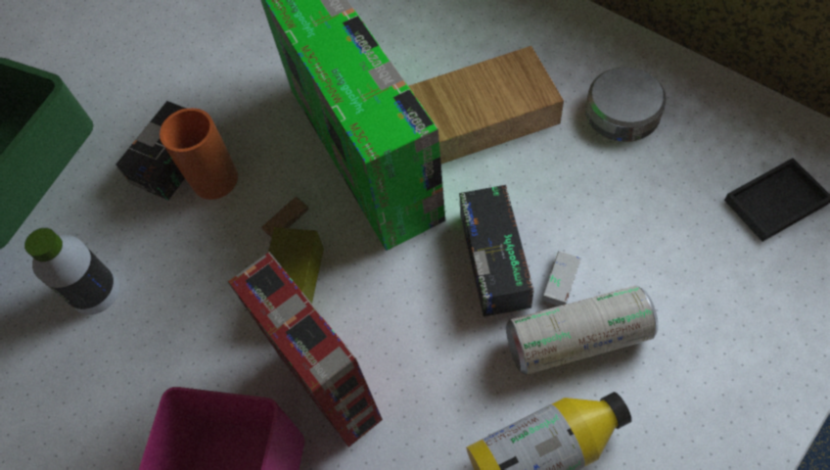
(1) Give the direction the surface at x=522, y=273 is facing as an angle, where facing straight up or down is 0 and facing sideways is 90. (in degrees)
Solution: 0
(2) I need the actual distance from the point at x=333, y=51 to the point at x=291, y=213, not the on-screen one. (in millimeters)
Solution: 191
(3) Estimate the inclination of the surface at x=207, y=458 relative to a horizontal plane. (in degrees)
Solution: 0
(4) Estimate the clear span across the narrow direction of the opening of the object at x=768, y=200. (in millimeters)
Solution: 52
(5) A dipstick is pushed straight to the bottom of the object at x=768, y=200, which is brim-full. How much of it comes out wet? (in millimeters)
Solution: 9
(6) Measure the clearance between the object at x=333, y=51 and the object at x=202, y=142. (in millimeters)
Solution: 101
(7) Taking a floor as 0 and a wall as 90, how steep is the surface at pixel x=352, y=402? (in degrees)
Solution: 90
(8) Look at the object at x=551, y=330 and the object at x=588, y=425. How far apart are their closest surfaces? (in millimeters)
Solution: 33
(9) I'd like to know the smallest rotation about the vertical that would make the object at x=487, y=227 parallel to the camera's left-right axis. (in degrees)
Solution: 81
